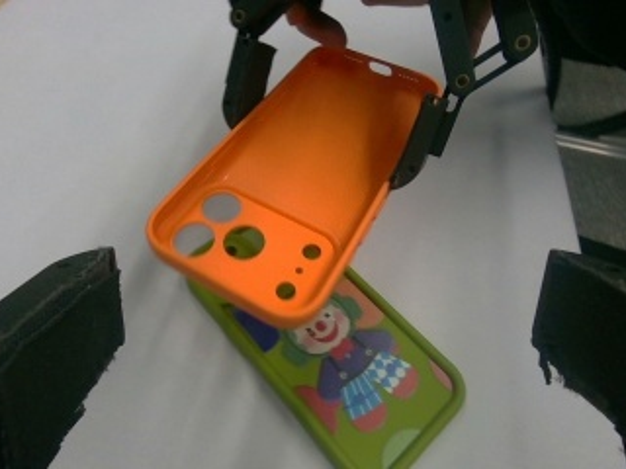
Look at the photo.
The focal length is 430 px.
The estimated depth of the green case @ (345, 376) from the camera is 20.8 centimetres.
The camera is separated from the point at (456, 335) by 24.1 centimetres.
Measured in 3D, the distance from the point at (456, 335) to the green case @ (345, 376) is 7.3 centimetres.
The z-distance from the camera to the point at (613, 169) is 129.2 centimetres.
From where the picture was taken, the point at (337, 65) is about 22.3 centimetres away.
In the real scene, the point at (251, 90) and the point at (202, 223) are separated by 6.8 centimetres, point to point.
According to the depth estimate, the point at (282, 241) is 17.1 centimetres from the camera.
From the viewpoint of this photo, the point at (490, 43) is 41.7 centimetres away.
